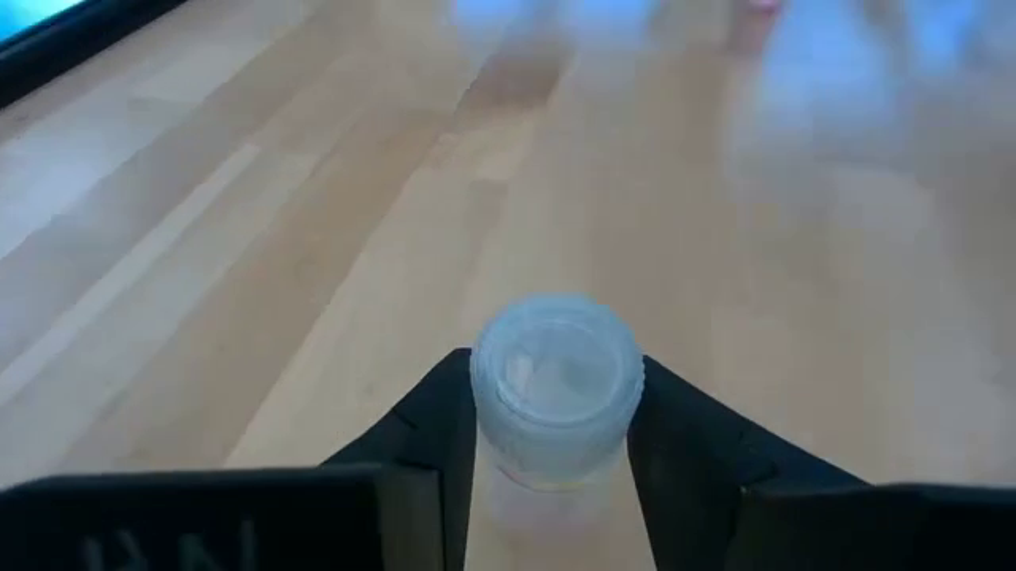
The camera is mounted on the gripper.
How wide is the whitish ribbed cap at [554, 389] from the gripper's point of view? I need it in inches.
1.2

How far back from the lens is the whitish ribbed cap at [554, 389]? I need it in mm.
91

